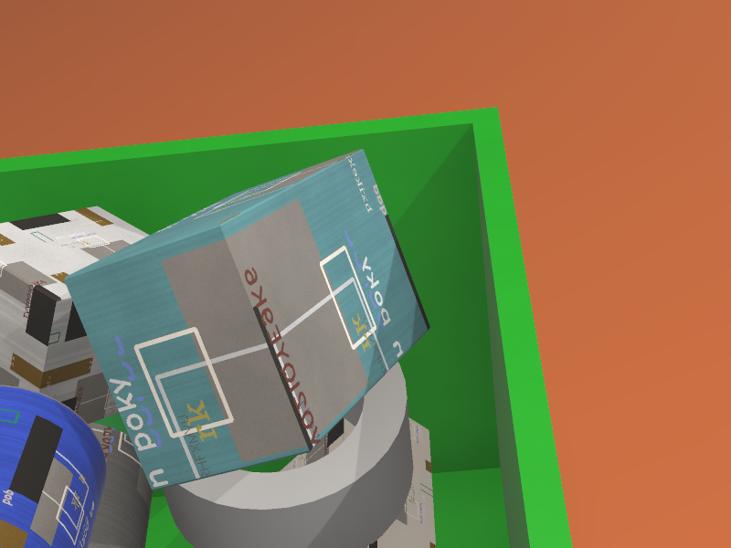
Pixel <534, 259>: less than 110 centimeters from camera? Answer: yes
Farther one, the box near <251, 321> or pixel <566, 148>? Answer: pixel <566, 148>
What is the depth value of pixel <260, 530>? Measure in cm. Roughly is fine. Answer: 53 centimeters
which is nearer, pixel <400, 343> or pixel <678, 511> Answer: pixel <400, 343>
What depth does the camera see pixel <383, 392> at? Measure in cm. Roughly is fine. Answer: 56 centimeters
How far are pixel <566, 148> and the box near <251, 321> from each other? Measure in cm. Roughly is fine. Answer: 59 centimeters
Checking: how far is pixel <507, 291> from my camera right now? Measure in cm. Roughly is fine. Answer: 48 centimeters
